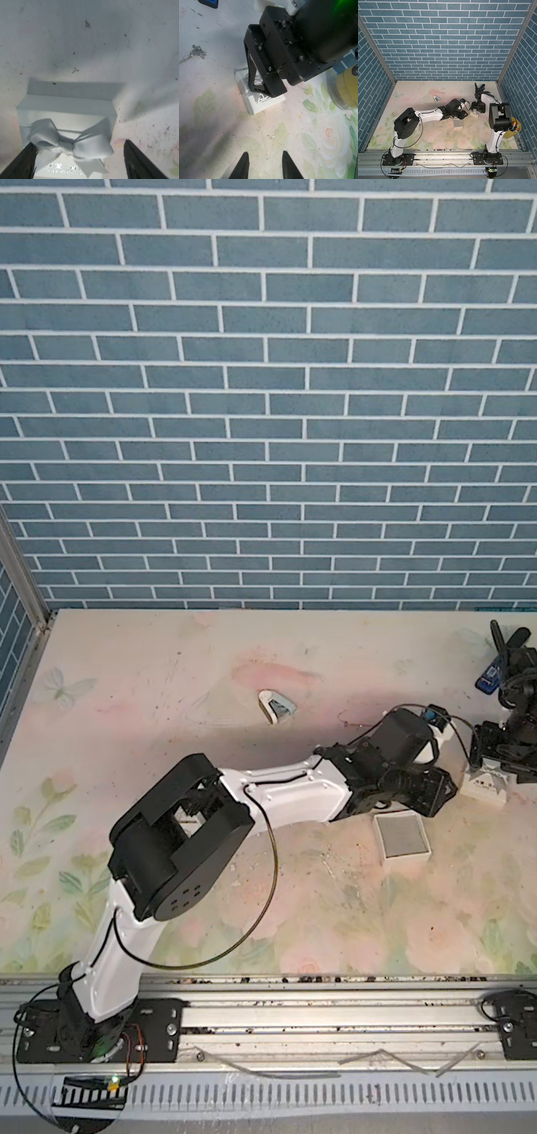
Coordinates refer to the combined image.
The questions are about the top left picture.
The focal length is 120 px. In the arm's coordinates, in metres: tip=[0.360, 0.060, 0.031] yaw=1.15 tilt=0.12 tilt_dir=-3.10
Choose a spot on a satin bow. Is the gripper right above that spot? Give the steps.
Satin bow: pixel (69, 141)
Going straight down, the gripper lands at: (78, 145)
Error right in the picture ≈ -0.006 m
Error up in the picture ≈ 0.007 m
Picture right, in the arm's axes = (cos(yaw), sin(yaw)) = (cos(1.15), sin(1.15)) = (0.408, 0.913)
Picture up, in the arm's axes = (-sin(yaw), cos(yaw)) = (-0.913, 0.408)
Move = error right * picture right + error up * picture up = -0.006 * (0.408, 0.913) + 0.007 * (-0.913, 0.408) = (-0.009, -0.003) m
New position = tip + move = (0.360, 0.060) + (-0.009, -0.003) = (0.351, 0.057) m
Distance to move = sqrt((-0.009)^2 + (-0.003)^2) = 0.009 m
Lined up (within 0.02 m)? 0.009 < 0.02, so yes
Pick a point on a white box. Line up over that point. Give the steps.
White box: pixel (67, 111)
Going straight down, the gripper lands at: (78, 145)
Error right in the picture ≈ -0.008 m
Error up in the picture ≈ 0.029 m
Picture right, in the arm's axes = (cos(yaw), sin(yaw)) = (cos(1.15), sin(1.15)) = (0.408, 0.913)
Picture up, in the arm's axes = (-sin(yaw), cos(yaw)) = (-0.913, 0.408)
Move = error right * picture right + error up * picture up = -0.008 * (0.408, 0.913) + 0.029 * (-0.913, 0.408) = (-0.030, 0.005) m
New position = tip + move = (0.360, 0.060) + (-0.030, 0.005) = (0.330, 0.065) m
Distance to move = sqrt((-0.030)^2 + 0.005^2) = 0.030 m
Lined up to begin with (within 0.02 m)? 0.030 >= 0.02, so no
